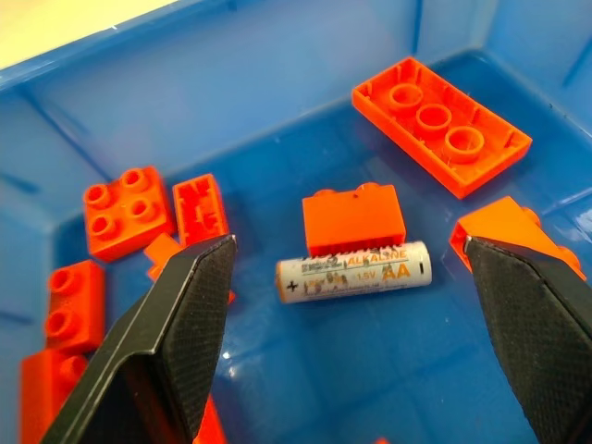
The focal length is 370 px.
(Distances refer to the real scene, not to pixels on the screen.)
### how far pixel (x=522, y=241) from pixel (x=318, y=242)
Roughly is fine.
7 centimeters

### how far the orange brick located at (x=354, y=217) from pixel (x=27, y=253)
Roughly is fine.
14 centimeters

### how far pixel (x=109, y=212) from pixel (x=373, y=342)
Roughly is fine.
12 centimeters

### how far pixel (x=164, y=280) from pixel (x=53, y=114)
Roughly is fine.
11 centimeters

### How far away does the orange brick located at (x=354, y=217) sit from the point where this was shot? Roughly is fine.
13 centimeters

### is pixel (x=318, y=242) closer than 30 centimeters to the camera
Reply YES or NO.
YES

